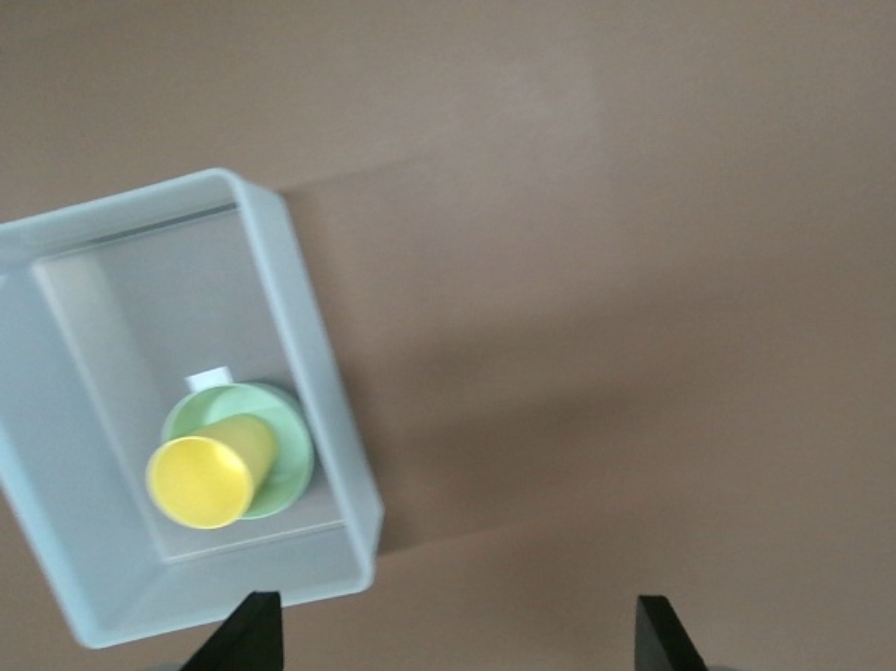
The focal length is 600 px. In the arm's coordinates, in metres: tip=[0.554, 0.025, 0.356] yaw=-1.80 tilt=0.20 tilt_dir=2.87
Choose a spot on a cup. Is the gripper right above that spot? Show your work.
Cup: pixel (209, 473)
Going straight down, the gripper lands at: (491, 330)
Gap right in the picture ≈ -0.215 m
Gap up in the picture ≈ -0.089 m
Picture right, in the arm's axes = (cos(yaw), sin(yaw)) = (cos(-1.80), sin(-1.80)) = (-0.227, -0.974)
Picture up, in the arm's axes = (-sin(yaw), cos(yaw)) = (0.974, -0.227)
Move = gap right × picture right + gap up × picture up = -0.215 × (-0.227, -0.974) + (-0.089) × (0.974, -0.227) = (-0.038, 0.230) m
Goal = tip + move = (0.554, 0.025) + (-0.038, 0.230) = (0.516, 0.255) m
Distance to move = √((-0.038)² + 0.230²) = 0.233 m
Lined up (within 0.02 m)? 0.233 ≥ 0.02, so no
